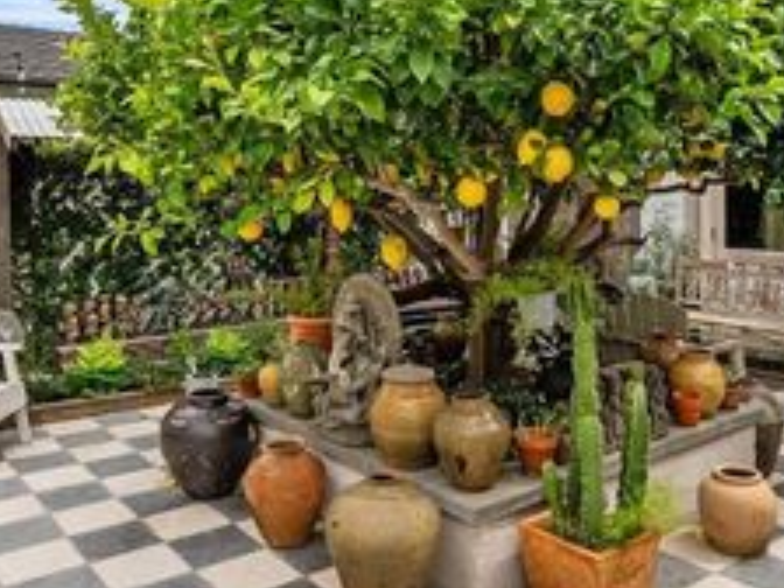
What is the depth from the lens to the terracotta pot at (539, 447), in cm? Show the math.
Edges: (536, 424), (536, 477)
True span across the line of sight ~ 22.2 cm
Span in the image = 477 - 424 = 53 px
Focal length ~ 780 px
Distance from the camera = focal length * true span / span in the image = 780 * 22.2 / 53 = 326.7 cm
